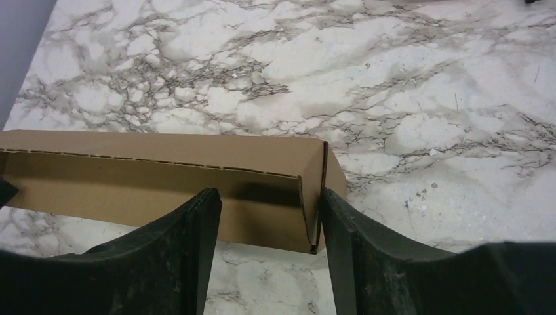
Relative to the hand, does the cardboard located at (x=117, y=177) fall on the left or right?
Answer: left
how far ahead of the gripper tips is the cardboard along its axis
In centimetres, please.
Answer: 4
